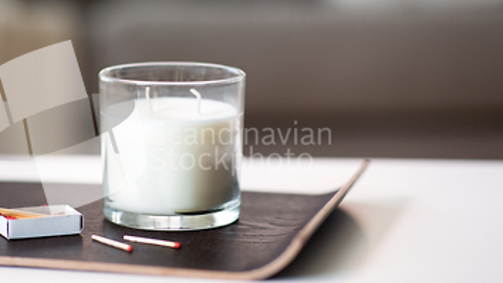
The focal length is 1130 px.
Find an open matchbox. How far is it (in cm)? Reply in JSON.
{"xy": [40, 225], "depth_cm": 75.7}
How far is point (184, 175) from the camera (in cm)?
76.9
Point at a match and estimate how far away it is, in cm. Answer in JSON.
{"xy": [17, 214], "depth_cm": 78.0}
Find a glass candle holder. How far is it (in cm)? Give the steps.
Pixel: (172, 144)
Edge pixels: (171, 63), (172, 229)
Apparent size = sqrt((172 - 171)^2 + (229 - 63)^2) = 166 px
Actual size: about 11.5 cm
Depth = focal length * actual size / apparent size = 1130 * 11.5 / 166 = 78.3 cm
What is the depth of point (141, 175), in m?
0.774
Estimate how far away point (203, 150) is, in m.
0.778
